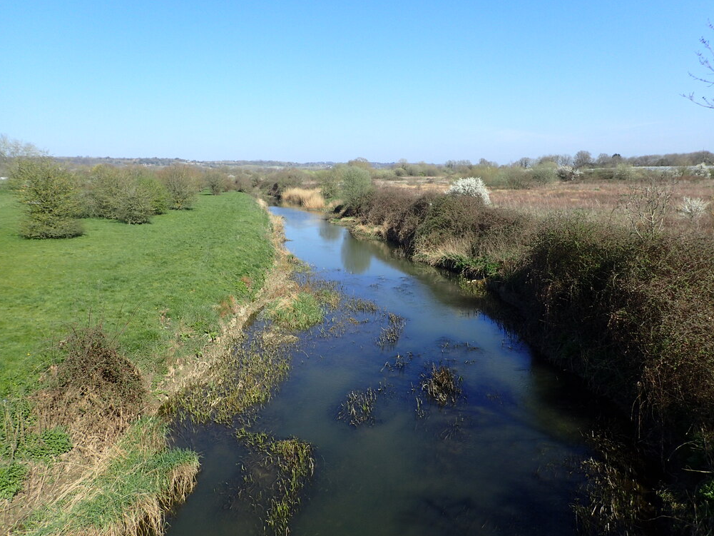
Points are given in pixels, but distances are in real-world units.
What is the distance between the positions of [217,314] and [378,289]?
312 inches

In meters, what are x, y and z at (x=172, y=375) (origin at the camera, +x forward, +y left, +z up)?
(9.82, 4.45, -2.60)

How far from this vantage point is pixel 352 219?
3958 cm

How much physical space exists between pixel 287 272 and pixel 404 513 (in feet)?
47.2

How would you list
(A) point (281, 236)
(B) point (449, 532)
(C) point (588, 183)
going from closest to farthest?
(B) point (449, 532) < (A) point (281, 236) < (C) point (588, 183)

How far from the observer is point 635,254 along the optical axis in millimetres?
8829

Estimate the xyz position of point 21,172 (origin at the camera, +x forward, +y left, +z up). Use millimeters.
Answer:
(22859, 18933, 5404)

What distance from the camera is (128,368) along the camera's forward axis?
805cm

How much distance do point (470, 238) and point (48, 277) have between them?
18284 millimetres

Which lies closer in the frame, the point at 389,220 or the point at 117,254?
the point at 117,254

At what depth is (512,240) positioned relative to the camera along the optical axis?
18.6 meters

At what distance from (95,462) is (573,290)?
11.0 meters

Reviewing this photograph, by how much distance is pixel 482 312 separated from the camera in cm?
1567

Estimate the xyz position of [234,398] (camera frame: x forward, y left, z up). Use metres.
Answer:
(9.48, 2.86, -3.04)

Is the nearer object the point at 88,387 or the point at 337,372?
the point at 88,387

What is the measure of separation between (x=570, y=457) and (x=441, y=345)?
5.29m

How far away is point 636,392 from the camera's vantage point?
27.2ft

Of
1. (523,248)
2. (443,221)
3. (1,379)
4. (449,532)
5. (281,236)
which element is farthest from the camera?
(281,236)

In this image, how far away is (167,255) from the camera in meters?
17.5

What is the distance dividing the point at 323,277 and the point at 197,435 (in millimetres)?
12387

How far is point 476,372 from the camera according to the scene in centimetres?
1097

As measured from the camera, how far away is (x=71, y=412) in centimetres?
703

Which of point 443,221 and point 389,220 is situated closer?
point 443,221
